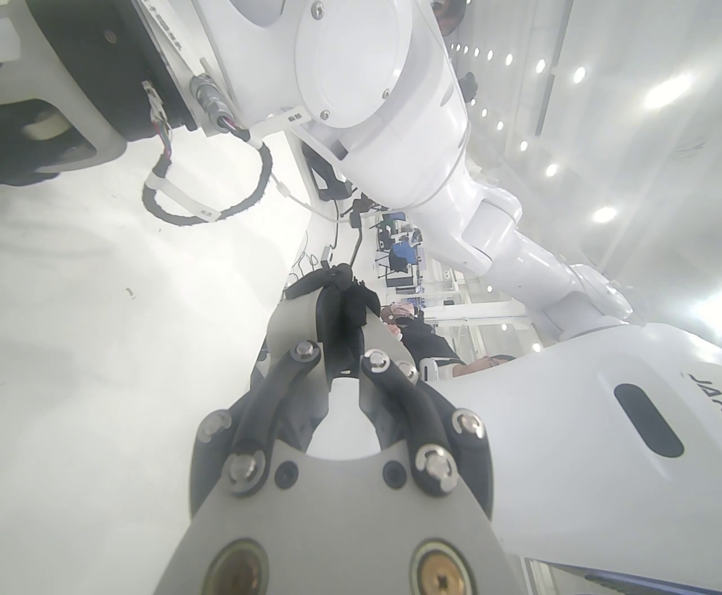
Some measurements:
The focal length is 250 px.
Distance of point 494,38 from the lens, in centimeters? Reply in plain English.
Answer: Around 481 cm.
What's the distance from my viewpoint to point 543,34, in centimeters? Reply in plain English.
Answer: Somewhere near 400 cm.
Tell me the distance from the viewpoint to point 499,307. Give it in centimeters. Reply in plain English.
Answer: About 502 cm from the camera.
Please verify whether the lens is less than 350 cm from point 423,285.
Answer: no
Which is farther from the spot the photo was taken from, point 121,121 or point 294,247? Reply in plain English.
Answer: Point 294,247 is more distant.
